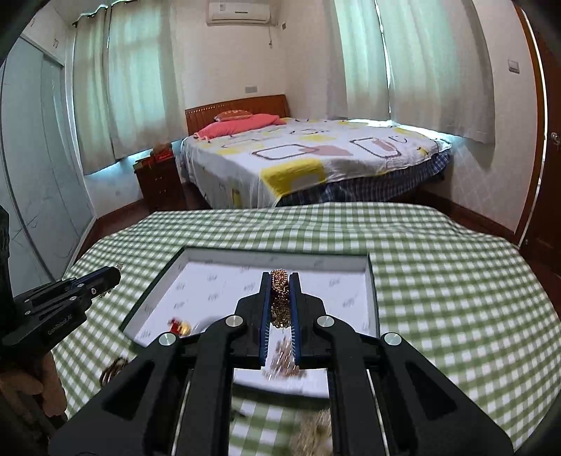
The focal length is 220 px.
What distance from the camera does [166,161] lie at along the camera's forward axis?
190.1cm

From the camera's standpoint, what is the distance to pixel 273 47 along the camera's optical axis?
88.00 inches

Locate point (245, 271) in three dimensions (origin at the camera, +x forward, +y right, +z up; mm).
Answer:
(356, -60, -76)

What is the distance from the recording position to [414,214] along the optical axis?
475 millimetres

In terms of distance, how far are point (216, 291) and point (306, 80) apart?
2.663 metres

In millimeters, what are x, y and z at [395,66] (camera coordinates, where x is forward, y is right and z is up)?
(1144, 882, 1229)

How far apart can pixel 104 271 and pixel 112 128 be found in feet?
8.067

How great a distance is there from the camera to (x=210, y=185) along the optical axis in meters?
1.191

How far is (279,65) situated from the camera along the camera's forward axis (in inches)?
94.52

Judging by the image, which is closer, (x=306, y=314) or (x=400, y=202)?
(x=306, y=314)

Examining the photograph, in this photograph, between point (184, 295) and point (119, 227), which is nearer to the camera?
point (184, 295)

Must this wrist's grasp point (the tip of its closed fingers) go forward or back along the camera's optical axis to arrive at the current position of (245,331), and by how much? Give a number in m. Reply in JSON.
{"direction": "back", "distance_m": 0.056}

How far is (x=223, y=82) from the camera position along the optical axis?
2195mm

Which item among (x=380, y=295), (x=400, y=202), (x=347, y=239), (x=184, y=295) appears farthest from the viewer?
(x=400, y=202)

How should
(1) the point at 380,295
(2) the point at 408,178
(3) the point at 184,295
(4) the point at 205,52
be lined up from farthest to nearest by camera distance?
(4) the point at 205,52
(2) the point at 408,178
(3) the point at 184,295
(1) the point at 380,295

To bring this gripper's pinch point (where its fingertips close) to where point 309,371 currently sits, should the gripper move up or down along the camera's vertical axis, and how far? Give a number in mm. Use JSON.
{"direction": "down", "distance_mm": 124}

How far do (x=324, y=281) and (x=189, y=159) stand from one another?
1.887 m

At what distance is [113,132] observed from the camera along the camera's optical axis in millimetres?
1636

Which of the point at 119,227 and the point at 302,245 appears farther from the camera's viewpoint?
the point at 119,227

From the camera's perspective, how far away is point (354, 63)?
4.690ft

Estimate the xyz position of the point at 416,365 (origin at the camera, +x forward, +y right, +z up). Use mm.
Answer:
(46, 42, -43)

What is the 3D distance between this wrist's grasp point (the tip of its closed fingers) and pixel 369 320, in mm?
178

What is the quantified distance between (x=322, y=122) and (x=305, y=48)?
3.548 feet

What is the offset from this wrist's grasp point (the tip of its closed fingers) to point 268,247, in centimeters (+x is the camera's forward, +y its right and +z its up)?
(27.8, -2.4, -0.4)

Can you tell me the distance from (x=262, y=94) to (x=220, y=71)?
2.185 ft

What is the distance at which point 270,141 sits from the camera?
1.064 meters

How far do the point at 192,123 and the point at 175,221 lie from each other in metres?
2.052
